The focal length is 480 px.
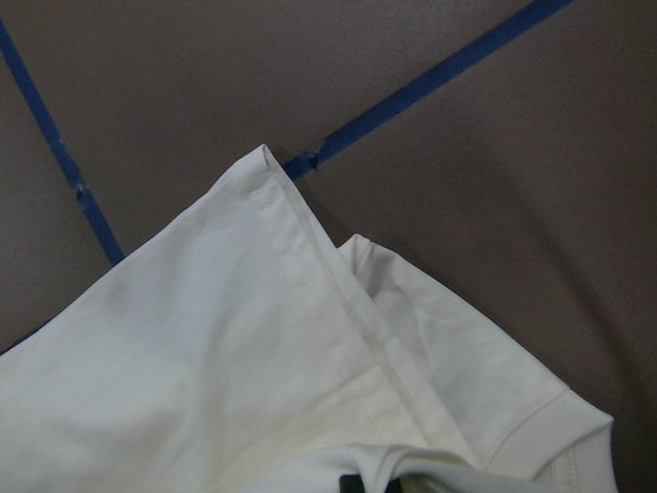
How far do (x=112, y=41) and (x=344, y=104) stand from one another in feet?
0.474

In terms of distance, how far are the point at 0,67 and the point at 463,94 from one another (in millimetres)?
279

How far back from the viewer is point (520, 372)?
223 millimetres

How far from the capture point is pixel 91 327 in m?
0.277

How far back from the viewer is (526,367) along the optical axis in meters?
0.223

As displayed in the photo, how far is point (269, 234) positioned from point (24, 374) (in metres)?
0.177

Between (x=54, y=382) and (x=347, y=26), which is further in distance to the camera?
(x=54, y=382)

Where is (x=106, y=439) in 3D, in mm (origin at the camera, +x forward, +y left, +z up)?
(273, 126, -110)

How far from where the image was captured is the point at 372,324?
23.8 centimetres

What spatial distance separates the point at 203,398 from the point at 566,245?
19.9 cm

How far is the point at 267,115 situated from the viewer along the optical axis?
0.255m

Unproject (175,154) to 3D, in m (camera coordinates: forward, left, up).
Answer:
(0.267, 0.085, 0.051)

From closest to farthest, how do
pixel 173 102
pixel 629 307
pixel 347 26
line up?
1. pixel 629 307
2. pixel 347 26
3. pixel 173 102

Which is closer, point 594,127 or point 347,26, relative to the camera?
point 594,127

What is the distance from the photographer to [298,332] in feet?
0.811

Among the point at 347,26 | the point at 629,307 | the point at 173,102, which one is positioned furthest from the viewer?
the point at 173,102

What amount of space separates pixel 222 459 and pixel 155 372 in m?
0.059

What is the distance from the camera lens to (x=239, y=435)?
254mm

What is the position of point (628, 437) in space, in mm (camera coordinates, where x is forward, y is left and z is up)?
(214, -134, -86)

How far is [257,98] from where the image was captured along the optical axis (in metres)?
0.256

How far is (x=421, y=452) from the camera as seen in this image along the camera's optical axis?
0.172 metres

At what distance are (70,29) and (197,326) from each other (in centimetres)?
19.3

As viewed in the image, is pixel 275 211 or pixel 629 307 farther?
pixel 275 211
